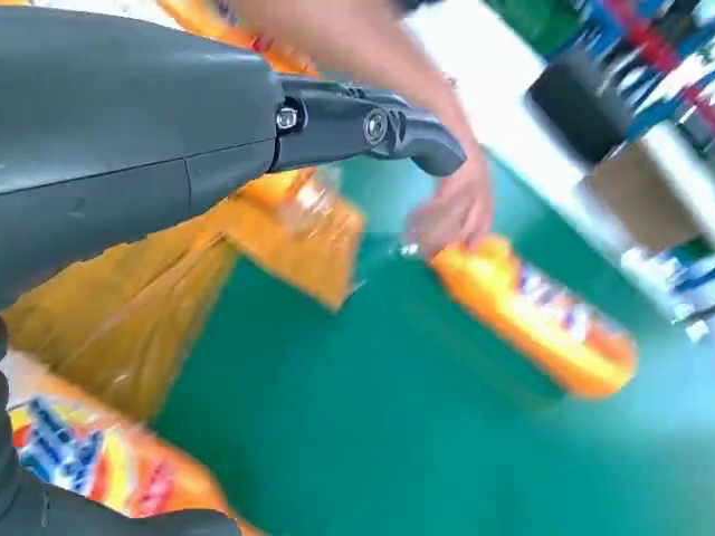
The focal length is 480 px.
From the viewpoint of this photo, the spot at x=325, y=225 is 0.455m away.
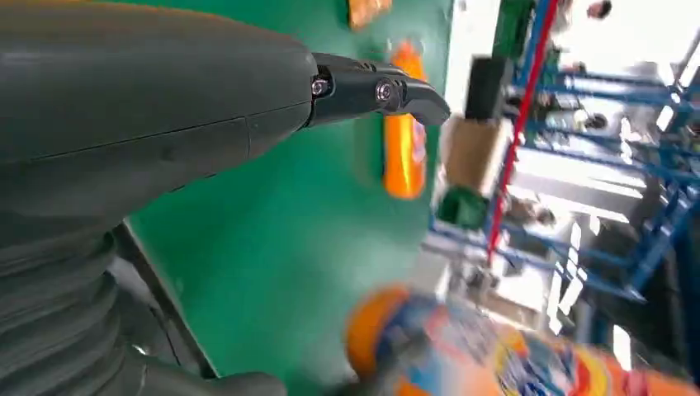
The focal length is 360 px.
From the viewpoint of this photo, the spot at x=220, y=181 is 0.345m away.
